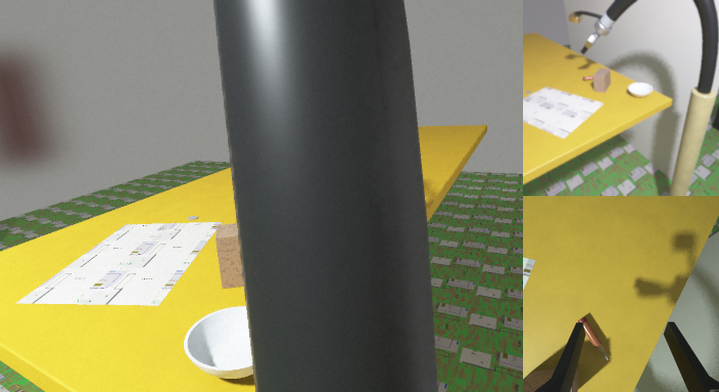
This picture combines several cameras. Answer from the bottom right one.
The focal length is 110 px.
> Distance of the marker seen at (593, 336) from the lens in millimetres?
221 mm
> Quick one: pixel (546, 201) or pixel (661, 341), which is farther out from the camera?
Pixel (661, 341)
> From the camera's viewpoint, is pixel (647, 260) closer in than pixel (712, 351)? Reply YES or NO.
YES
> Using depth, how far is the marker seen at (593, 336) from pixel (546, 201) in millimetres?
342 mm
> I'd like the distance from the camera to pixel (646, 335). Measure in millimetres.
270 mm
